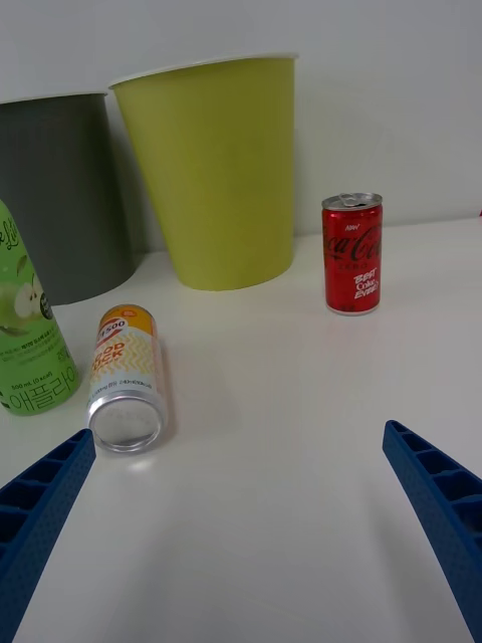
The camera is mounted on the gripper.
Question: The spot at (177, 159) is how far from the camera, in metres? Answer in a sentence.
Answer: The spot at (177, 159) is at a depth of 0.393 metres.

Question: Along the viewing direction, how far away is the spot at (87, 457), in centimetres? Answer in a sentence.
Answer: Seen from the camera, the spot at (87, 457) lies at a depth of 14.0 centimetres.

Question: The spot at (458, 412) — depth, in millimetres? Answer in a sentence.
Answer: The spot at (458, 412) is at a depth of 255 millimetres.

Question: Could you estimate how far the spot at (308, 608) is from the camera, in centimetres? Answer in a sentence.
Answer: The distance from the camera to the spot at (308, 608) is 17.1 centimetres.

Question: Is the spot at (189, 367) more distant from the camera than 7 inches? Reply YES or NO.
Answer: YES

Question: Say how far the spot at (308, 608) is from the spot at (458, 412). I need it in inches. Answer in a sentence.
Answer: The straight-line distance between the spot at (308, 608) and the spot at (458, 412) is 6.1 inches.

